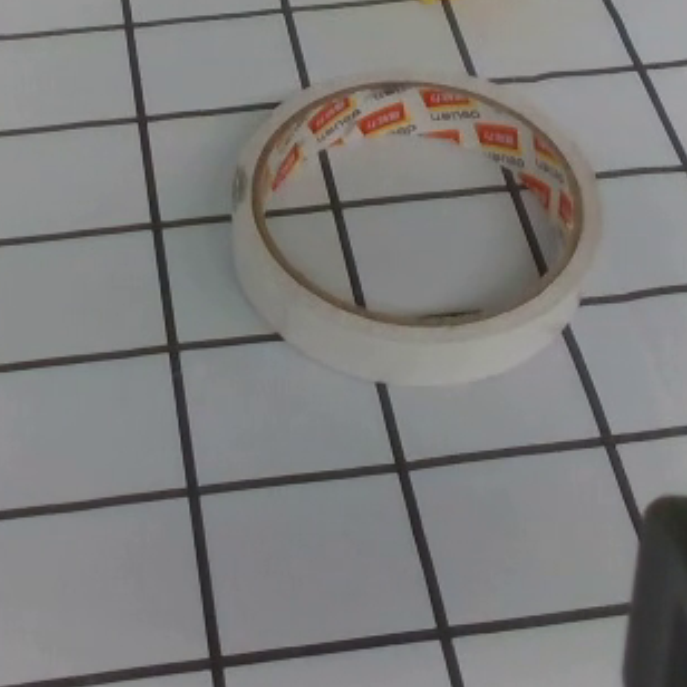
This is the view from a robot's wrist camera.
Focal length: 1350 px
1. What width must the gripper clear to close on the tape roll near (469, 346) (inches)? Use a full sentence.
The tape roll near (469, 346) measures 3.7 in across.
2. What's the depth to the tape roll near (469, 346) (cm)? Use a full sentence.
Relative to the camera, the tape roll near (469, 346) sits at a depth of 33.0 cm.
